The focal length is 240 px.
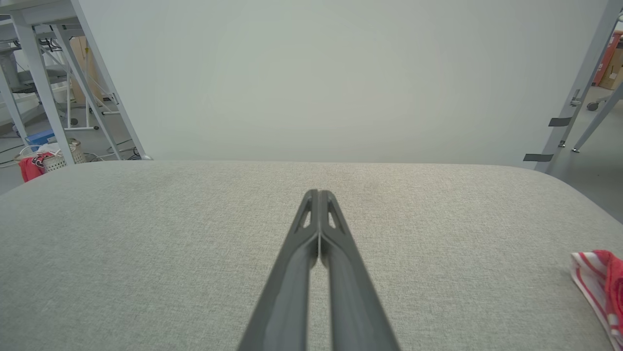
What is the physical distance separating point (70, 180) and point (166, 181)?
0.752ft

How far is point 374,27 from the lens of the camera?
19.61 inches

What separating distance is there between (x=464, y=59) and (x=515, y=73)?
0.114 m

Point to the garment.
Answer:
[600,282]

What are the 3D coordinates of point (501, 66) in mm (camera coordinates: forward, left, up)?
(491, -405, 229)

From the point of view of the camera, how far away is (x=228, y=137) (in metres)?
0.718

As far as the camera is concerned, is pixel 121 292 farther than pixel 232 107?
No

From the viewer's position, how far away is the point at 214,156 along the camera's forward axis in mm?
769

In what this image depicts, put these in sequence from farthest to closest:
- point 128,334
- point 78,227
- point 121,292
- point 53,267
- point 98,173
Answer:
point 98,173
point 78,227
point 53,267
point 121,292
point 128,334

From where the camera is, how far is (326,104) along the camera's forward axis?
0.607 m

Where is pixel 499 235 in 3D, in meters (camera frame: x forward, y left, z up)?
(0.269, -0.218, -0.070)

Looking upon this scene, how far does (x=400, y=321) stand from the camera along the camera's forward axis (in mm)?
196

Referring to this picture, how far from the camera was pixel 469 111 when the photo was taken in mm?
552

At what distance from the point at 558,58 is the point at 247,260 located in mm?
697

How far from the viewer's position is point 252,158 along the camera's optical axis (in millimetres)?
742

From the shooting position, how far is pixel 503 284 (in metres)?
0.217

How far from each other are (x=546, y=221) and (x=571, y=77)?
414 mm

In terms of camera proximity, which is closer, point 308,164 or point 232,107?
point 308,164
